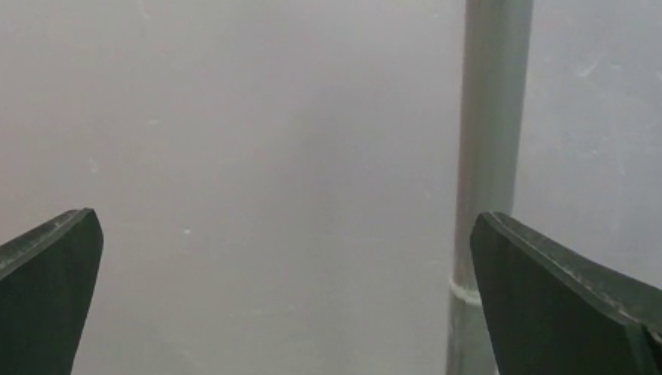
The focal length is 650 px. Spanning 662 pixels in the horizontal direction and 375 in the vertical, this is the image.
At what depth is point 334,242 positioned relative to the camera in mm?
503

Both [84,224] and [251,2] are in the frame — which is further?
[251,2]

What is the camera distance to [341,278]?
0.523m

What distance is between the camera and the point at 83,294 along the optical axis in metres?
0.140

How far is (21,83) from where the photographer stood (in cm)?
46.1

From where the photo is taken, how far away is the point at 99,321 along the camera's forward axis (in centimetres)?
59.9

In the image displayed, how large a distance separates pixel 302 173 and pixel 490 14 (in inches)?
11.46

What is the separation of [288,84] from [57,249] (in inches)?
12.59

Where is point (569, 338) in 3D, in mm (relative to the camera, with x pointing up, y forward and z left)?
(-23, 103, -36)

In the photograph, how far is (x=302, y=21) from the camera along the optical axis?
15.92 inches

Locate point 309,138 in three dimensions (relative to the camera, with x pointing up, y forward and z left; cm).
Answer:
(3.4, 45.4, 1.5)

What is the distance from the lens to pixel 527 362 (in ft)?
0.392

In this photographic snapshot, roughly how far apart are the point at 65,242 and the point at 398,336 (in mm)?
449

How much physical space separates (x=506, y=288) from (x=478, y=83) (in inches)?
3.66

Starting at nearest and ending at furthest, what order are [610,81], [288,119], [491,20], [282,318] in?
[491,20], [610,81], [288,119], [282,318]

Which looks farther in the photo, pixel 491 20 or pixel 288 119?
pixel 288 119

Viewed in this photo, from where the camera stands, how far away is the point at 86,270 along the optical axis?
14.1cm

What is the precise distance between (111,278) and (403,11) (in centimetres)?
34.7

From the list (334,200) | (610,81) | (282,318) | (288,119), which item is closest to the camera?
(610,81)

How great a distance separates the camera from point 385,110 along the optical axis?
0.431 meters

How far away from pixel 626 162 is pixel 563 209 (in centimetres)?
5.2

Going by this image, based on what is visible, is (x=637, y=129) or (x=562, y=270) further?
(x=637, y=129)

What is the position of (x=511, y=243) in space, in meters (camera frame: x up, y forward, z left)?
(-0.011, 0.129, -0.035)
